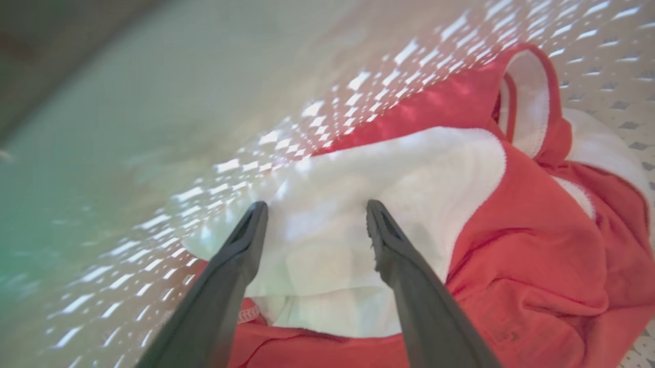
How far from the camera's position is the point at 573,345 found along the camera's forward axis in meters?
0.128

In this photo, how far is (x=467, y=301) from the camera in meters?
0.136

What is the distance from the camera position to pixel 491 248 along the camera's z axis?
5.02 inches

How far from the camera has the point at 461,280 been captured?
131 mm
